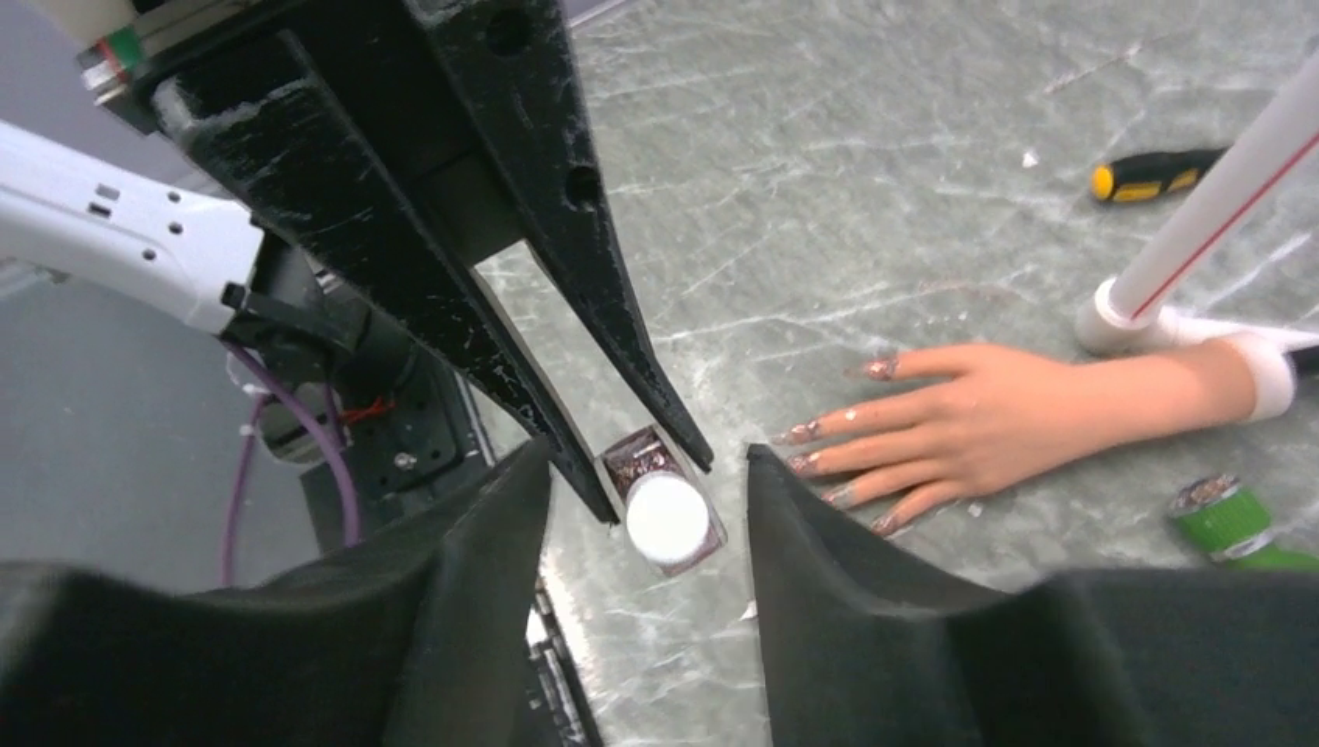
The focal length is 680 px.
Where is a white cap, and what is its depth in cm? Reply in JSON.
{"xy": [666, 505], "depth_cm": 12.8}
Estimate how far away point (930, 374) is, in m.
0.399
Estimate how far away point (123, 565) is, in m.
0.481
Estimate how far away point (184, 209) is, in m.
0.345
